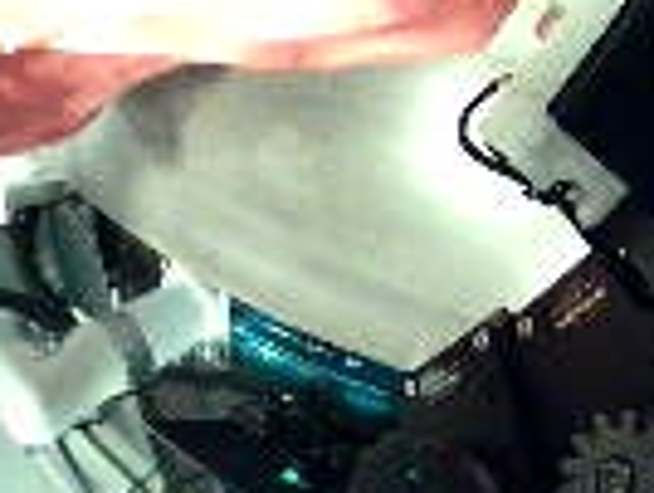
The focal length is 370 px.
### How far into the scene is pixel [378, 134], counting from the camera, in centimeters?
25.6 centimeters.

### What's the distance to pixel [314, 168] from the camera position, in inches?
11.5 inches.

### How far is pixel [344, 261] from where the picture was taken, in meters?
0.312 meters.

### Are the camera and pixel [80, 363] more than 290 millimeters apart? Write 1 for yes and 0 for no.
1

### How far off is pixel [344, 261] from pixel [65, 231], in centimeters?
149.5 centimeters.

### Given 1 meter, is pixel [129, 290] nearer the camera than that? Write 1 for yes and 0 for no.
0

